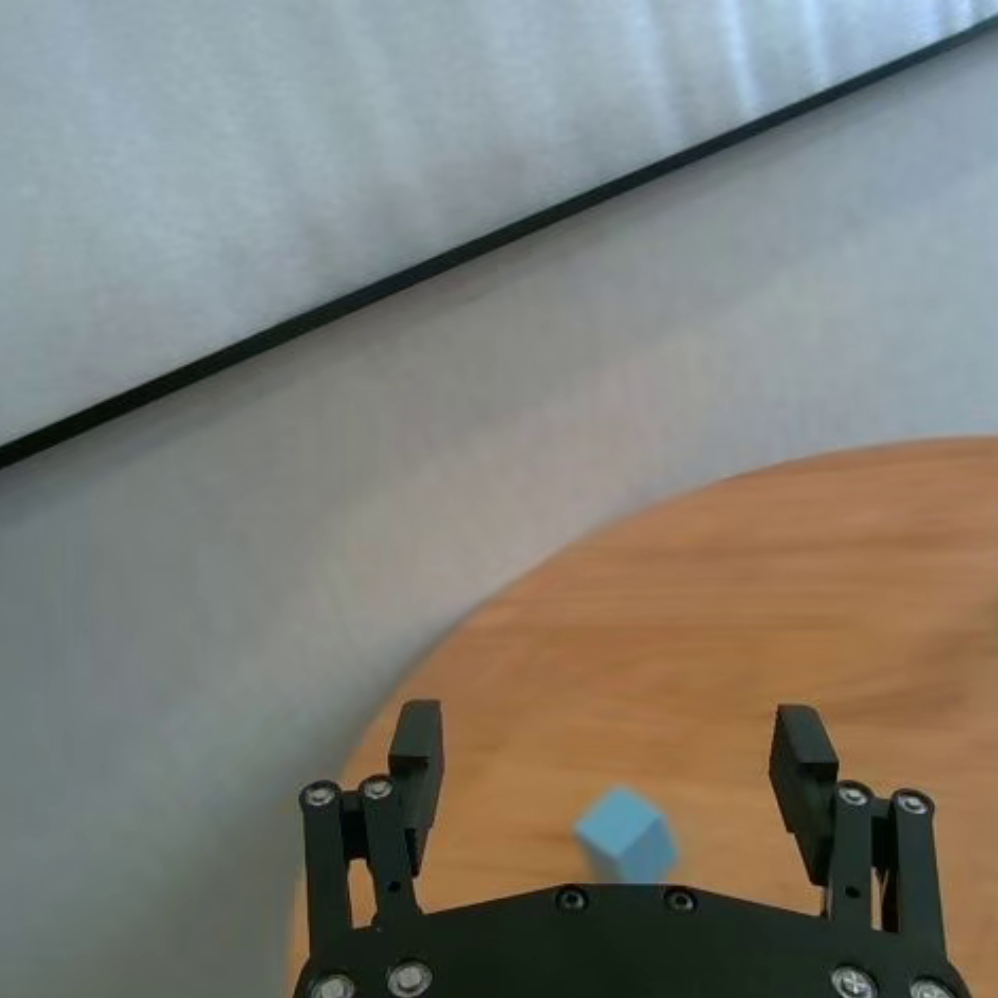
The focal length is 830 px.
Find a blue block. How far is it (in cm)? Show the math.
Location: (624, 835)
Edge pixels: (590, 858), (665, 820)
Apparent size = √((665 - 590)² + (858 - 820)²) = 84 px
Physical size ≈ 3.6 cm
Depth = focal length × physical size / apparent size = 830 × 3.6 / 84 = 35.6 cm
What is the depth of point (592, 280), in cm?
63.6
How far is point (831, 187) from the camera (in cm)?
75.2
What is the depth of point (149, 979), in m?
0.547
